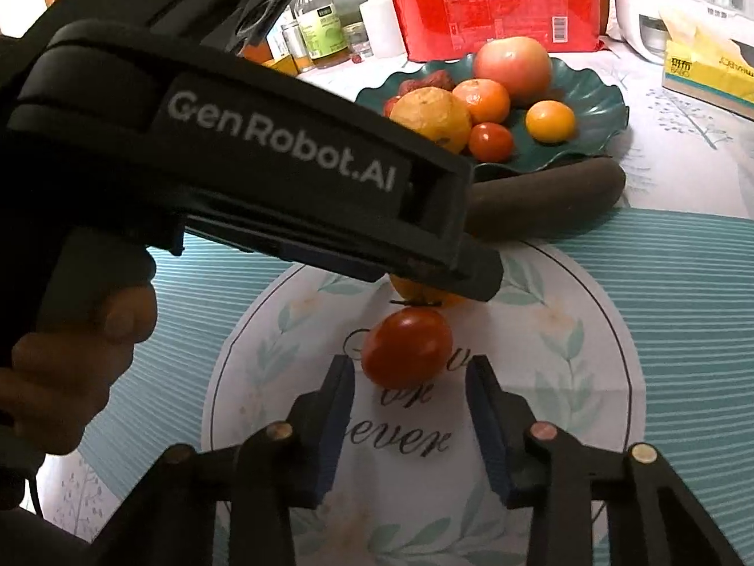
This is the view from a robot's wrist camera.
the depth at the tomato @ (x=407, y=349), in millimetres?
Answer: The tomato @ (x=407, y=349) sits about 121 millimetres away.
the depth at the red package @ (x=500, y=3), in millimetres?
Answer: The red package @ (x=500, y=3) sits about 334 millimetres away.
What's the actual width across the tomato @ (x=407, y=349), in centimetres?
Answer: It measures about 3.5 centimetres.
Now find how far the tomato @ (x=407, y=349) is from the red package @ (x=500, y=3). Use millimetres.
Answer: Just about 441 millimetres.
